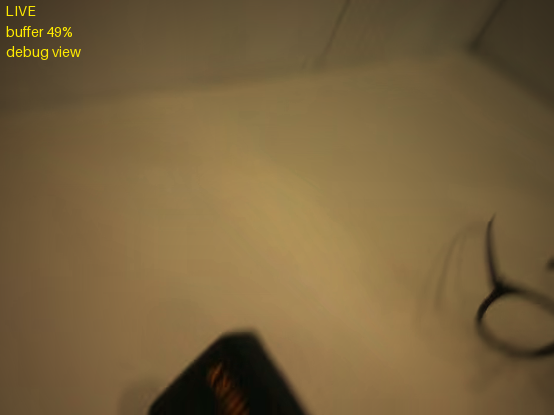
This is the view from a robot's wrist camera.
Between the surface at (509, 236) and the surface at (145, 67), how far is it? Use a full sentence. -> Going straight from the surface at (145, 67) to the surface at (509, 236) covers 37.8 cm.
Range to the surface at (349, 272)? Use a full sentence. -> The range from the camera to the surface at (349, 272) is 41.1 cm.
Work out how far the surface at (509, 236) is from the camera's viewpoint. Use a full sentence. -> The estimated depth of the surface at (509, 236) from the camera is 51.9 cm.
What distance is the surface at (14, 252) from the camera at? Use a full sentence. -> Measured from the camera, the surface at (14, 252) is 32.7 cm away.
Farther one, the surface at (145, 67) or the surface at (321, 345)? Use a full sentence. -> Measured from the camera, the farther of the surface at (145, 67) and the surface at (321, 345) is the surface at (145, 67).
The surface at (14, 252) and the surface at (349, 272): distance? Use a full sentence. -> The direct distance between the surface at (14, 252) and the surface at (349, 272) works out to 23.5 cm.
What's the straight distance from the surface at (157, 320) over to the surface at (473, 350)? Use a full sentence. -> In the real scene, the surface at (157, 320) and the surface at (473, 350) are separated by 23.5 cm, point to point.
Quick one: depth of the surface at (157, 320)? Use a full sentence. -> The surface at (157, 320) is at a depth of 32.7 cm.
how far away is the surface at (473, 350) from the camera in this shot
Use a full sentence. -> The surface at (473, 350) appears at a camera distance of 39.8 cm.
